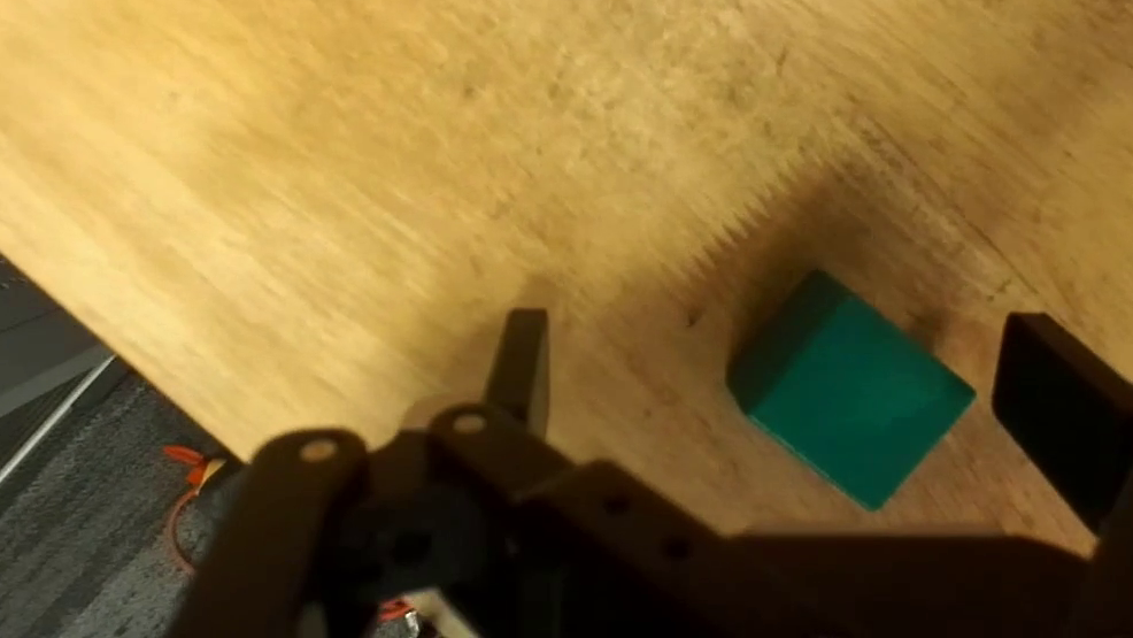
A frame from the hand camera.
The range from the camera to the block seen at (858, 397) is 0.161 meters.
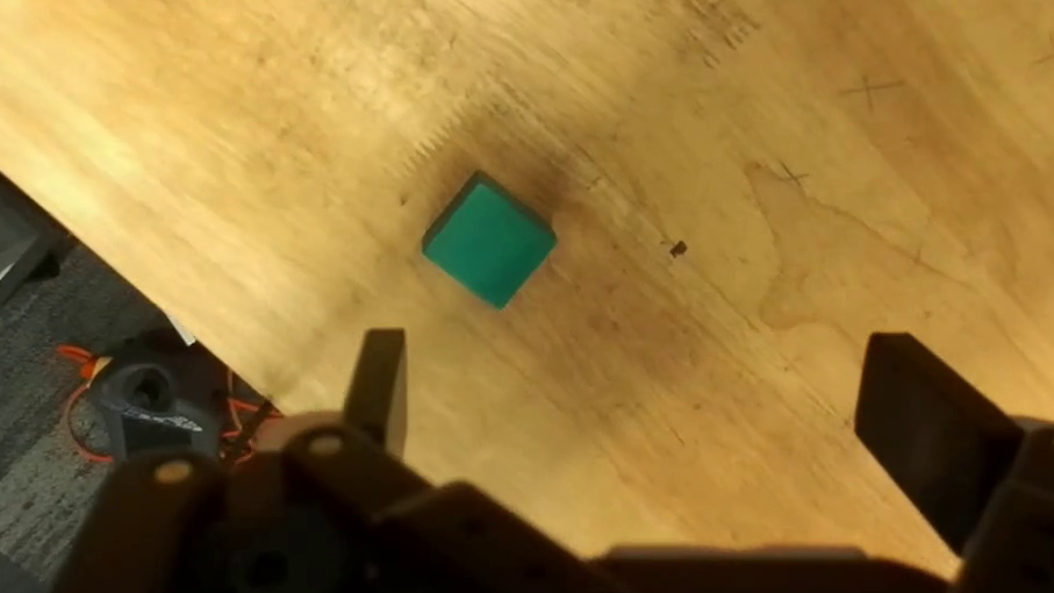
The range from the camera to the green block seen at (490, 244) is 0.283 meters.
